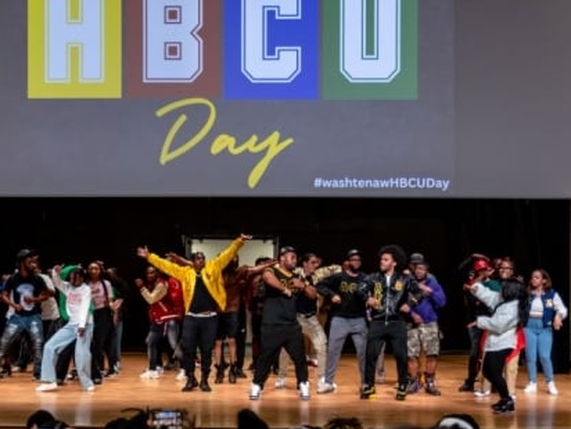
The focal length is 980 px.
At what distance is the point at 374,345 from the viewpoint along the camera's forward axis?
868 centimetres

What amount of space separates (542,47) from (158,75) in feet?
9.73

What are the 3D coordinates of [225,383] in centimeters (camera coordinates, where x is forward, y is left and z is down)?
(1027, 63, 178)

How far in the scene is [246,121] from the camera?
24.9 feet

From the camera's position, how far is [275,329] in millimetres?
8682

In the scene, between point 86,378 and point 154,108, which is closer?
point 154,108

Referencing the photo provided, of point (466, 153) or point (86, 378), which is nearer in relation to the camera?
point (466, 153)

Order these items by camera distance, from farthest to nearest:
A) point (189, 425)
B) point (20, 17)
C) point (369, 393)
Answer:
point (369, 393), point (20, 17), point (189, 425)

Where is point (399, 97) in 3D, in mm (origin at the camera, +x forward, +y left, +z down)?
(7584, -876, -894)

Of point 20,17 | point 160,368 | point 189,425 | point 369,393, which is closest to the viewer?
point 189,425

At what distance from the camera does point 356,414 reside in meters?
8.04

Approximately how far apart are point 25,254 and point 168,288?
1.71 m

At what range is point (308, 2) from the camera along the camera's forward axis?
24.7 feet

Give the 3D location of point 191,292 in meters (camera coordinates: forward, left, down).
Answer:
(9.24, 0.89, 0.74)

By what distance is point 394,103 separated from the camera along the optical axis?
759cm

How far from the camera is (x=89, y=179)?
759cm

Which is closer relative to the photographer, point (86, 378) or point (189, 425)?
point (189, 425)

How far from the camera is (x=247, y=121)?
7.60m

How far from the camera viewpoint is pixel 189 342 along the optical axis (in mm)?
9280

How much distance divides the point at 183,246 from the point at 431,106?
303 inches

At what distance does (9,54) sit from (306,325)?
4029 mm

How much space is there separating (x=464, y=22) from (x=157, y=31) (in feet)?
7.76

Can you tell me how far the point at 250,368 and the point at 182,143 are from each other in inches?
184
